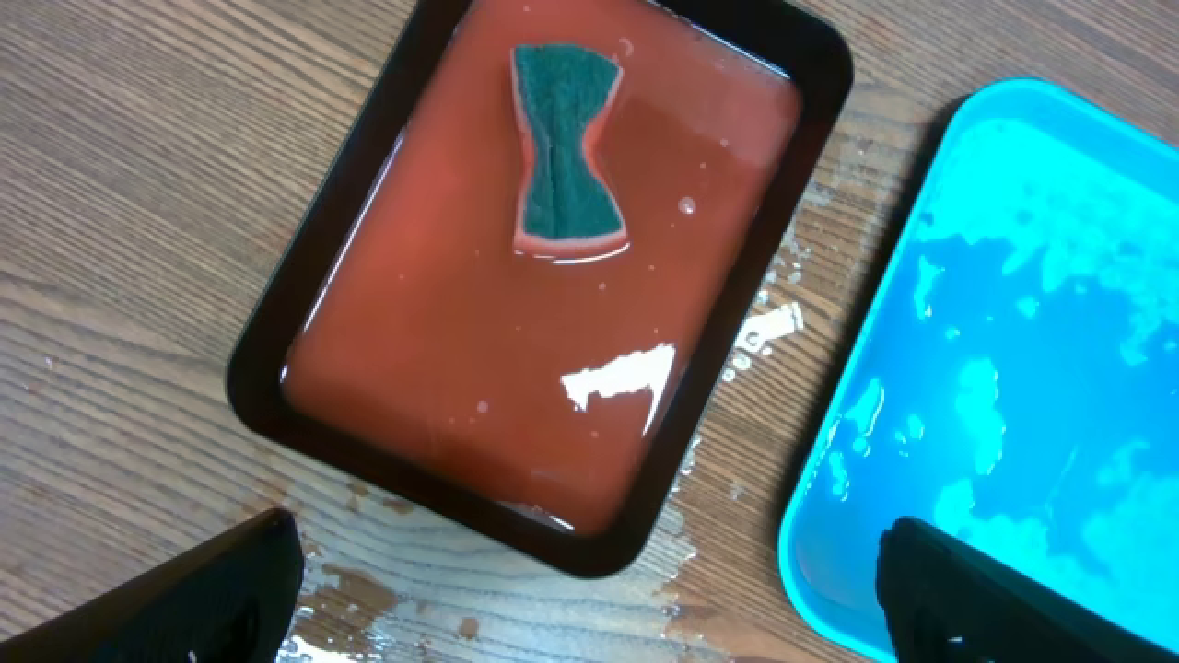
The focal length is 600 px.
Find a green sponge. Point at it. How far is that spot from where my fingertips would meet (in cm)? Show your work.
Where the fingertips would meet: pixel (585, 545), depth ≈ 9.5 cm
Green sponge: pixel (562, 153), depth ≈ 26.6 cm
Forward = object depth − fingertip depth = 26.6 − 9.5 = 17.1 cm
Right of the fingertips ≈ -1.2 cm
Down from the fingertips ≈ -11.3 cm
Straight-line distance = √(forward² + right² + down²) = √(17.1² + (-1.2)² + (-11.3)²) = 20.5 cm
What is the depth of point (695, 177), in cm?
29.7
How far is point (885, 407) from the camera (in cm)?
30.3
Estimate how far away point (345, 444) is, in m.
0.268
